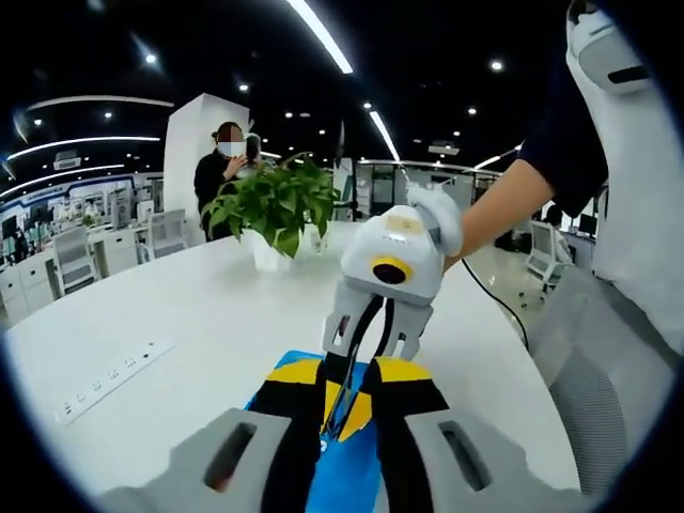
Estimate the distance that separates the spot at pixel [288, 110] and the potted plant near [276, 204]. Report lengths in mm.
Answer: In the real scene, the spot at pixel [288, 110] and the potted plant near [276, 204] are separated by 4119 mm, point to point.
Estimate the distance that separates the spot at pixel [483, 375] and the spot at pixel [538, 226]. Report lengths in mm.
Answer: In the real scene, the spot at pixel [483, 375] and the spot at pixel [538, 226] are separated by 2219 mm, point to point.
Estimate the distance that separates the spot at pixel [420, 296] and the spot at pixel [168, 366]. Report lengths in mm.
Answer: In the real scene, the spot at pixel [420, 296] and the spot at pixel [168, 366] are separated by 347 mm, point to point.
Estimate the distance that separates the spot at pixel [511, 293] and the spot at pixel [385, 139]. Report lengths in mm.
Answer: In the real scene, the spot at pixel [511, 293] and the spot at pixel [385, 139] are separated by 4246 mm, point to point.
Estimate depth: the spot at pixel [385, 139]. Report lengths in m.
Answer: From where the picture was taken, the spot at pixel [385, 139] is about 4.764 m away.
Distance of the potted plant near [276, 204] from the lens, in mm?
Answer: Relative to the camera, the potted plant near [276, 204] sits at a depth of 528 mm.
